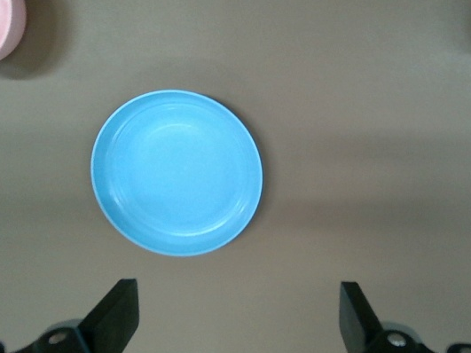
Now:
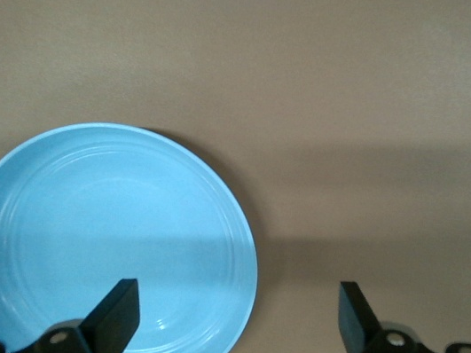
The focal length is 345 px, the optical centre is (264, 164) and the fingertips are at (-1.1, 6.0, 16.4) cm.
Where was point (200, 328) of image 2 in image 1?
[223, 222]
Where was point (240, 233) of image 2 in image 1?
[255, 165]
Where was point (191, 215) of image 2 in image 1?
[224, 150]
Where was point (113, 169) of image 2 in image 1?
[176, 118]
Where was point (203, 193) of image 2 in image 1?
[233, 136]
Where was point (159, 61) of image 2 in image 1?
[203, 53]
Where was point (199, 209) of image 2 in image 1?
[229, 147]
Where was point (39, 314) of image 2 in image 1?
[129, 204]
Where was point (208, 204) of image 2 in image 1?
[235, 143]
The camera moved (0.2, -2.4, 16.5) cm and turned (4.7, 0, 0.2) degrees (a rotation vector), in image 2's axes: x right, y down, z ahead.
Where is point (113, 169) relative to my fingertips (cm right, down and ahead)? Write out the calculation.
Match in image 1: (176, 118)
Lens distortion: small
With the camera's turn undone = (176, 118) rotated by (-4.7, 0, -0.2) degrees = (177, 147)
Disparity in x = 177 - 113 = 64 px
Pixels from centre = 177 - 264 = -87 px
Depth = (focal length × move right - pixels from centre × move ahead) / disparity = (345 × 0.2 - (-87) × 16.5) / 64 = (69 - (-1435.5)) / 64 = 1504.5 / 64 = 23.5 cm
Right of the camera ≈ -10.5 cm
Down from the camera ≈ 0.4 cm
Offset = (right, down, depth) - fingertips = (-10.5, 0.4, 23.5) - (-1.1, 6.0, 16.4) = (-9.4, -5.6, 7.1) cm
Between the fingers? no
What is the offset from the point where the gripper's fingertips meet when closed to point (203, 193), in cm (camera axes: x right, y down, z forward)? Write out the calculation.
Match in image 1: (233, 136)
Lens distortion: small, but the point shifts too little to triangulate reliably
Estimated depth ≈ 23.7 cm
Right of the camera = (x - centre x) × depth / focal length = (203 - 264) × 23.7 / 345 = -4.2 cm
Down from the camera = (y - centre y) × depth / focal length = (193 - 164) × 23.7 / 345 = 2.0 cm
Offset = (right, down, depth) - fingertips = (-4.2, 2.0, 23.7) - (-1.1, 6.0, 16.4) = (-3.1, -4.0, 7.3) cm
Between the fingers? no
